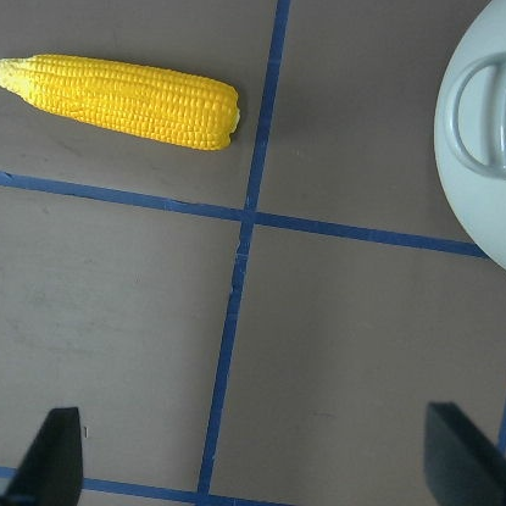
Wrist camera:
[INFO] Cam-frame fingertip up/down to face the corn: up
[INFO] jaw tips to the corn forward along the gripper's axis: 241 mm
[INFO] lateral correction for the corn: left
